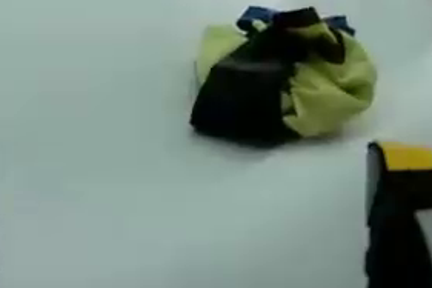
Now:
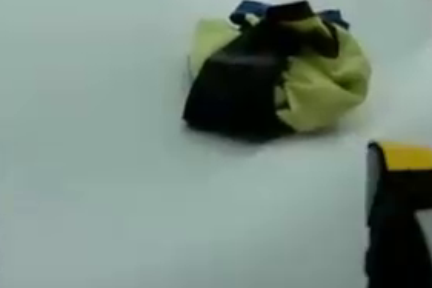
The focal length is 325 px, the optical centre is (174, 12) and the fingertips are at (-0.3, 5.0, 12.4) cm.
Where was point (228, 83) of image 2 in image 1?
[234, 89]
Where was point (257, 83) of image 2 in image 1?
[264, 89]
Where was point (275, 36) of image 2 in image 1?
[282, 42]
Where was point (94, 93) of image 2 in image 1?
[100, 97]
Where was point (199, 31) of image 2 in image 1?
[205, 37]
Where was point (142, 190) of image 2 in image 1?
[148, 195]
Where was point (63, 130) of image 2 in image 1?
[69, 134]
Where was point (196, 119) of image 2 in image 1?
[202, 124]
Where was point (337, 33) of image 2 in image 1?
[343, 39]
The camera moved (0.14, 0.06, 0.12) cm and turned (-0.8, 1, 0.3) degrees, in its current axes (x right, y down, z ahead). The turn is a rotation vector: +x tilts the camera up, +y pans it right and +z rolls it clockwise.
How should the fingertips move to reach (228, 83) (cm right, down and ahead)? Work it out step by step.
Match in image 1: (234, 89)
Lens distortion: small
With the camera's turn undone = (234, 89) rotated by (0.8, -1, -0.3) degrees = (228, 84)
Shift in y = 84 - 83 = 1 px, too small to triangulate
Depth ≈ 26.4 cm
Right of the camera ≈ 4.5 cm
Down from the camera ≈ 5.9 cm
Offset = (right, down, depth) - fingertips = (4.5, 5.9, 26.4) - (-0.3, 5.0, 12.4) = (4.8, 0.9, 14.0) cm
Between the fingers? no
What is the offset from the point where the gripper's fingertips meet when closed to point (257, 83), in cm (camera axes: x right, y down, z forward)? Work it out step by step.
Match in image 1: (264, 89)
Lens distortion: small
With the camera's turn undone = (264, 89) rotated by (0.8, -1, -0.3) degrees = (258, 83)
Shift in x = 258 - 257 = 1 px, too small to triangulate
Depth ≈ 26.2 cm
Right of the camera ≈ 7.0 cm
Down from the camera ≈ 5.9 cm
Offset = (right, down, depth) - fingertips = (7.0, 5.9, 26.2) - (-0.3, 5.0, 12.4) = (7.3, 0.9, 13.8) cm
Between the fingers? no
